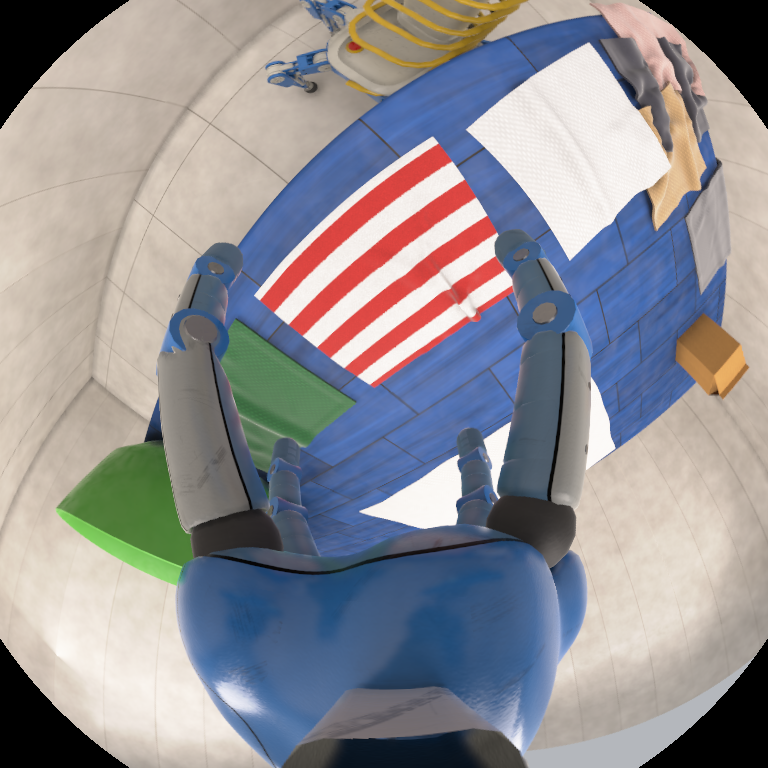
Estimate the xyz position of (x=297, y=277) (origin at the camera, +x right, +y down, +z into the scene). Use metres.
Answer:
(-0.102, -0.126, 0.301)

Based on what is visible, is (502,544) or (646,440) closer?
(502,544)

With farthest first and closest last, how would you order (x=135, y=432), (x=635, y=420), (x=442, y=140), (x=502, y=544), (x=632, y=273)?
(x=135, y=432)
(x=635, y=420)
(x=632, y=273)
(x=442, y=140)
(x=502, y=544)

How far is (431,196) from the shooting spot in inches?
9.80

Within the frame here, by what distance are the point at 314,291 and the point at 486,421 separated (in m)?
0.369

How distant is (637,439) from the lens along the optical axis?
1667 mm

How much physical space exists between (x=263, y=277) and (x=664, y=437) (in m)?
2.843

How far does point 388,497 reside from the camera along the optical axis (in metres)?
0.647

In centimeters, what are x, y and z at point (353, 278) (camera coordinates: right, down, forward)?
(-3.6, -12.4, 30.8)

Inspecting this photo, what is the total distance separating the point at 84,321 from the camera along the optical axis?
0.811 m

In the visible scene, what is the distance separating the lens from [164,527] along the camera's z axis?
27.9 cm

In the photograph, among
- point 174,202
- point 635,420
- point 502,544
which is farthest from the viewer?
point 174,202

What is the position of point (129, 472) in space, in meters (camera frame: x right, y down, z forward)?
(-0.447, 0.156, 0.324)

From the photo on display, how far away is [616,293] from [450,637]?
507mm

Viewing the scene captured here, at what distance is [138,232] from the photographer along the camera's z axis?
2.444 feet

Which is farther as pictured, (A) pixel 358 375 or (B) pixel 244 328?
(A) pixel 358 375

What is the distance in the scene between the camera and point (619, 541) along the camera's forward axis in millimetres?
1354

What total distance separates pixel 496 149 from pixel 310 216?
222 mm

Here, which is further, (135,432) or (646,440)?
(646,440)

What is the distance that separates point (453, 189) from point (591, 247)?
0.714 feet

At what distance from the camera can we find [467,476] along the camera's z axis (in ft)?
0.468

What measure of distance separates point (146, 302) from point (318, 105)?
1147 millimetres

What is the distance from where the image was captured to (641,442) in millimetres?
1624
